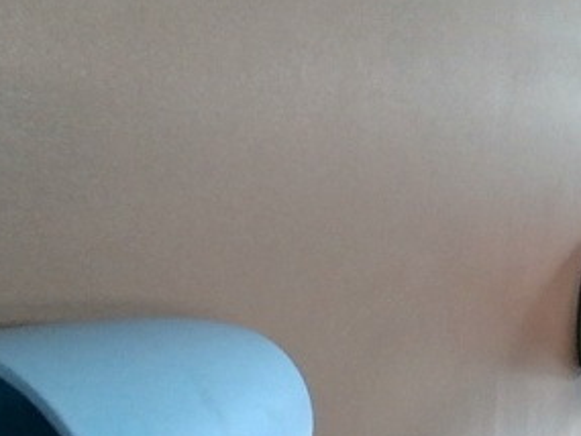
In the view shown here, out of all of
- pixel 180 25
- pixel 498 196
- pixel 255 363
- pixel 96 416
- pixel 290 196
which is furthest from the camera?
pixel 498 196

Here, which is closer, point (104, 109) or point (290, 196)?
point (104, 109)

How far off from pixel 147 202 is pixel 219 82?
52mm

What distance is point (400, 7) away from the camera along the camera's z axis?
38.7 centimetres

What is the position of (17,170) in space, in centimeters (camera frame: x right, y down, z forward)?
(-6.7, -1.1, 20.0)

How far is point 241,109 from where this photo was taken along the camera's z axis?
28.0 centimetres

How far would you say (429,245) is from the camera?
43.6 centimetres

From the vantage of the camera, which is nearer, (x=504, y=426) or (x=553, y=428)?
(x=504, y=426)

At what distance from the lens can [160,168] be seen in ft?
0.802

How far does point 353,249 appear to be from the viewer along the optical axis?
1.174 feet

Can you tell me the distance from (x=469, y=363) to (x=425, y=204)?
13.9 centimetres

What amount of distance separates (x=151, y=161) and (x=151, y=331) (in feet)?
0.236

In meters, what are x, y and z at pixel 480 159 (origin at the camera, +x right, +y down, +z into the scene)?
(0.119, -0.035, 0.499)

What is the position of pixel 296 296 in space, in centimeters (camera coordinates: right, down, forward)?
(0.3, 3.2, 31.7)

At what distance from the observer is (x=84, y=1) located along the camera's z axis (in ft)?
0.713

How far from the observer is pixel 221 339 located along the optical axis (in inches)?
7.98

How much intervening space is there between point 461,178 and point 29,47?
0.320 meters

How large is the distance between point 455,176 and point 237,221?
0.219 m

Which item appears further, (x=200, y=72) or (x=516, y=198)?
(x=516, y=198)

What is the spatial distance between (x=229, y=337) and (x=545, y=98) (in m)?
0.481

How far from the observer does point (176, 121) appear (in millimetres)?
251

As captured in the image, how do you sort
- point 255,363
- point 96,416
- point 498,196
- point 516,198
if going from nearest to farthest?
point 96,416
point 255,363
point 498,196
point 516,198

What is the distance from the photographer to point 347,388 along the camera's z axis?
36.1cm
